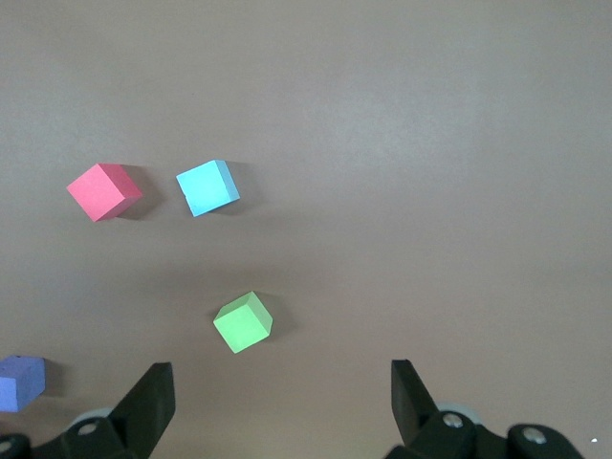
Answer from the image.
Should I advise someone starting from the pink block at pixel (x=105, y=190) to search to the right in the image for the light blue block at pixel (x=208, y=188)?
A) yes B) no
Answer: A) yes
Is nudging the green block at pixel (x=243, y=320) to the left in the camera frame the way to close the gap between it and the gripper?
A) no B) yes
Answer: A) no
The arm must reach the green block at pixel (x=243, y=320), starting from the pink block at pixel (x=105, y=190); which direction across the image is that, right or left?
A) left B) right
Answer: B) right
Would the light blue block at pixel (x=208, y=188) be cut away before the middle if you cropped the photo bit by bit from its left side?
A) no B) yes
Answer: B) yes
